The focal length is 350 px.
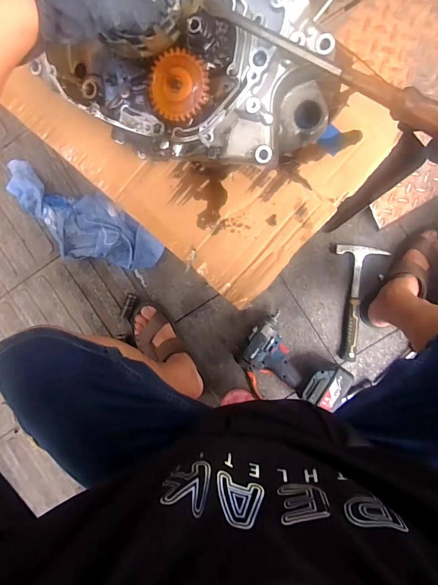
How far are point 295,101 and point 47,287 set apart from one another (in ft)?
2.402

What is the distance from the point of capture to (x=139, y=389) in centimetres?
47.8

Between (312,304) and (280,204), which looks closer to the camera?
(280,204)

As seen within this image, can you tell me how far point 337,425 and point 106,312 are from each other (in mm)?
617

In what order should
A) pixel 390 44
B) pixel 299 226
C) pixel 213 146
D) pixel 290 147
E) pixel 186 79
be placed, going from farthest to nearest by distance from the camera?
1. pixel 390 44
2. pixel 299 226
3. pixel 290 147
4. pixel 213 146
5. pixel 186 79

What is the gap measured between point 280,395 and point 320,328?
0.190m

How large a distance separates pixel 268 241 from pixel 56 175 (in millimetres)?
644

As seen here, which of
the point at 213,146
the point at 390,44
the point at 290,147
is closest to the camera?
the point at 213,146

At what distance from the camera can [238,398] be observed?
0.845 m

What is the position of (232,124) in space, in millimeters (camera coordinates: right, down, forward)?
(15, -184, 388)

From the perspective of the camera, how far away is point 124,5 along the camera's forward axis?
0.881 feet

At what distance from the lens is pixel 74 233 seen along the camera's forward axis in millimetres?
798

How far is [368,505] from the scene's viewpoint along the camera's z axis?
0.261 metres

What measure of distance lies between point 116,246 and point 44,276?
0.215m

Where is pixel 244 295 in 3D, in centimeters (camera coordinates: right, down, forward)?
(3.6, 0.5, 50.5)

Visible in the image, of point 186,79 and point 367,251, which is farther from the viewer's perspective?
point 367,251

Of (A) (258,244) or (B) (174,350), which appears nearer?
(A) (258,244)

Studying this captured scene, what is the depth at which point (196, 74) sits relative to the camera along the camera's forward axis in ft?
1.099

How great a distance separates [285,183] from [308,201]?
0.140 feet

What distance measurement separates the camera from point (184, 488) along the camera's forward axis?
0.253 m

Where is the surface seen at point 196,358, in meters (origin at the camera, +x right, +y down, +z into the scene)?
(-0.057, 0.164, 0.884)

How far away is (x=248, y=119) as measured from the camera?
382 mm

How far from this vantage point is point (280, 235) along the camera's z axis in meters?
0.510
